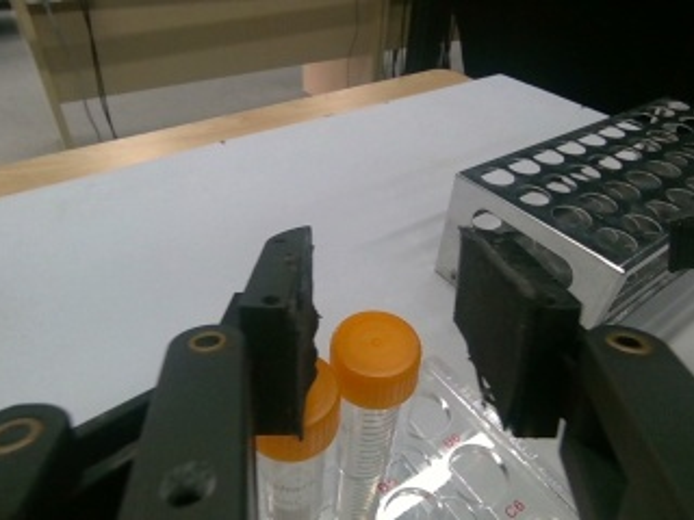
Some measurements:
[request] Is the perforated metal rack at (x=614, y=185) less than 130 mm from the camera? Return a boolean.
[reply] false
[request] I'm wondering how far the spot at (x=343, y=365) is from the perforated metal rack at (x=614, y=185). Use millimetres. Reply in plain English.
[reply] The real-world distance between the perforated metal rack at (x=614, y=185) and the spot at (x=343, y=365) is approximately 229 mm.
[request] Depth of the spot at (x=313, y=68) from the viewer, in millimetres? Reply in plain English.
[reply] The picture puts the spot at (x=313, y=68) at a depth of 2227 mm.
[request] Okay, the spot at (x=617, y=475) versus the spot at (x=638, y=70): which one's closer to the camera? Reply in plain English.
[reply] Of the spot at (x=638, y=70) and the spot at (x=617, y=475), the one nearer the lens is the spot at (x=617, y=475).
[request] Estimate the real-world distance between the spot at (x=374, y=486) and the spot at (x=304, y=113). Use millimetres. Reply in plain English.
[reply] The distance from the spot at (x=374, y=486) to the spot at (x=304, y=113) is 473 mm.
